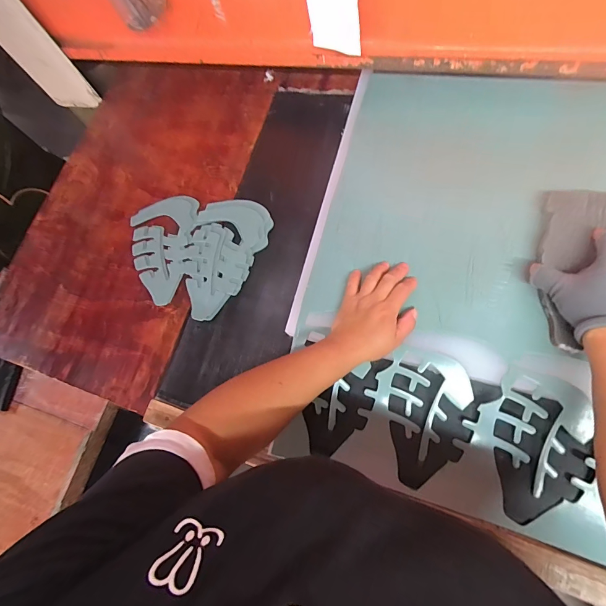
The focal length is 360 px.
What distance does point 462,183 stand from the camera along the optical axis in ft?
1.74

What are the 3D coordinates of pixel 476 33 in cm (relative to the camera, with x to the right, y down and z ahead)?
(22.7, -35.4, 47.2)

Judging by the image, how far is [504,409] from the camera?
1.356 ft

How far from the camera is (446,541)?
0.24m

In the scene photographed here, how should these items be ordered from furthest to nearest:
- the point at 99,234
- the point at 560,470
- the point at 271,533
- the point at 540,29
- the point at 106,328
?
the point at 99,234
the point at 106,328
the point at 540,29
the point at 560,470
the point at 271,533

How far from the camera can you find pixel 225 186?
2.084 ft

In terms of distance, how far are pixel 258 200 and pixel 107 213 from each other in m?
0.32

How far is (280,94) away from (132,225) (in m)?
0.36

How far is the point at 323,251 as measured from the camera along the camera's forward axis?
52.3 cm

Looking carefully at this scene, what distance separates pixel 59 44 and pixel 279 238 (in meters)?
0.55

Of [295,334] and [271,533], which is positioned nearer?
[271,533]

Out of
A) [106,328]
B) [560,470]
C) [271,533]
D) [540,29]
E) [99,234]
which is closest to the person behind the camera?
[271,533]

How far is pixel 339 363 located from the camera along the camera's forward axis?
1.413ft

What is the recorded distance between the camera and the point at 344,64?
1.808 ft

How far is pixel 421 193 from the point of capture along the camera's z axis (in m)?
0.53

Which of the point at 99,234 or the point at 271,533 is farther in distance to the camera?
the point at 99,234

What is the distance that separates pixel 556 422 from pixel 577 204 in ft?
0.86

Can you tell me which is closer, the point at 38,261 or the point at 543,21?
the point at 543,21

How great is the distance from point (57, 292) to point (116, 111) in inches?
15.24

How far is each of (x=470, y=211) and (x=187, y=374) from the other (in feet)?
1.56

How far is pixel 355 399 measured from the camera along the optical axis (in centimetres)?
47.6

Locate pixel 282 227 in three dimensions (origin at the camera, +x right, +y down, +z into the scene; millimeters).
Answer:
(-33, -120, 577)

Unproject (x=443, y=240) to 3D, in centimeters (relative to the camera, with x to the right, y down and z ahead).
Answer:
(19.4, -8.7, 49.8)
